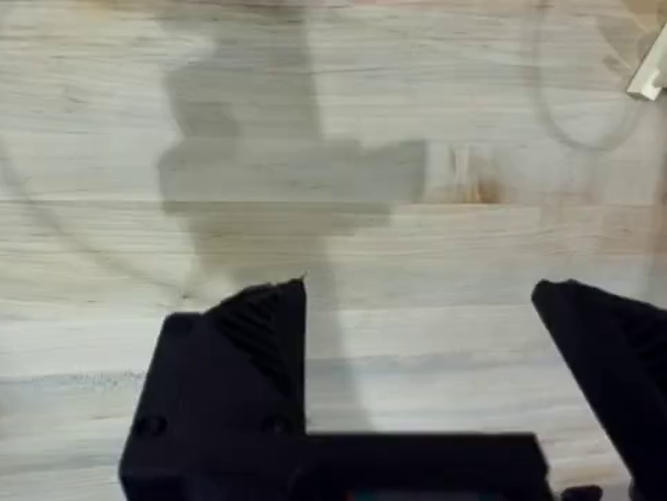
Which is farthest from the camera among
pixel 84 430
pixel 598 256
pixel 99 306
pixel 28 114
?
pixel 598 256

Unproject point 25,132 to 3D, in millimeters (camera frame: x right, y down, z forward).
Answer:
(-201, -77, 321)

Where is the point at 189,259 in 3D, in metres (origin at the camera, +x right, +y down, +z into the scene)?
(-0.109, 0.007, 0.376)

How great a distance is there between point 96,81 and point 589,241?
0.415 metres

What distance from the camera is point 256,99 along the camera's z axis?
0.349 metres

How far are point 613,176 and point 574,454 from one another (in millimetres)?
298

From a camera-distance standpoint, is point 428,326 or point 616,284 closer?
point 428,326

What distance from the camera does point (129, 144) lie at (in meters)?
0.338

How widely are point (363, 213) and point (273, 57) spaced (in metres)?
0.132

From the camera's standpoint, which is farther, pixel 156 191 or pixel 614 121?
pixel 614 121

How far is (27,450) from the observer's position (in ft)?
1.298

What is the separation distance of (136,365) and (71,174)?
0.512ft

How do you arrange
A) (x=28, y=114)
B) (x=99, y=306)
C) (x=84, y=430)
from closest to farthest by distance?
(x=28, y=114) → (x=99, y=306) → (x=84, y=430)

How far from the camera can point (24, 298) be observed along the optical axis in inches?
14.00

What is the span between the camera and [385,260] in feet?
1.364

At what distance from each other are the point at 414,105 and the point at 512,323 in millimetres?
221

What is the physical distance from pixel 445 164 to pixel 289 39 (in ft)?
0.494

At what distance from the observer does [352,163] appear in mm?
381

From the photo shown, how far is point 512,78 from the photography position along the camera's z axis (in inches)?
15.31

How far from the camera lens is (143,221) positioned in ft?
1.174

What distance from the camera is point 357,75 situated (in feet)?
1.182

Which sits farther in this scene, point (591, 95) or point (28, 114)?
point (591, 95)

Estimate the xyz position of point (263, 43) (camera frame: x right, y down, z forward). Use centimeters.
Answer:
(-4.7, -13.8, 33.8)
